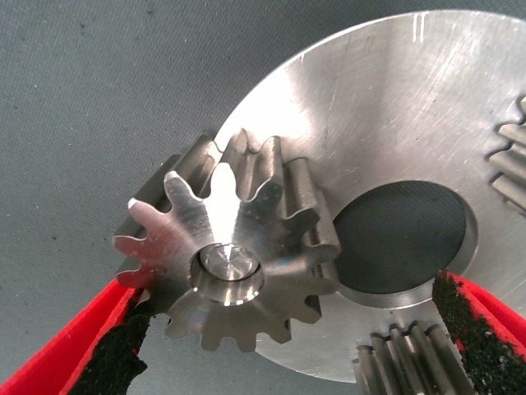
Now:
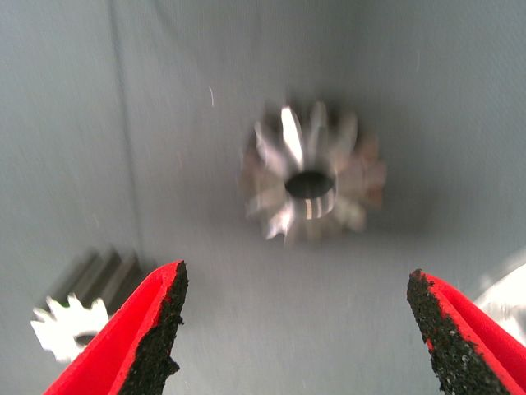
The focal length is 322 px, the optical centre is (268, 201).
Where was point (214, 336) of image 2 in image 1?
out of view
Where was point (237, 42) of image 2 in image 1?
out of view
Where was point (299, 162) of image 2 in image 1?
moved
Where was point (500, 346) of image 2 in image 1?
on the gripper
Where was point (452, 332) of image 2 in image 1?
on the gripper
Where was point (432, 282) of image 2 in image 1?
on the gripper
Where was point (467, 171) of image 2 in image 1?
out of view
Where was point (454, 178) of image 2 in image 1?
out of view
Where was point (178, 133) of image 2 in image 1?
out of view
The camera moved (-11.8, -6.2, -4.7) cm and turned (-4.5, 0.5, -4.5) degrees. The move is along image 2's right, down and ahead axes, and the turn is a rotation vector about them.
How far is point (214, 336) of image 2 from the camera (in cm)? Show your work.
Match in image 1: out of view, so can't triangulate
Depth ≈ 17.7 cm
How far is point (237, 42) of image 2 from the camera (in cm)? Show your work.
Match in image 1: out of view, so can't triangulate
Depth ≈ 9.9 cm
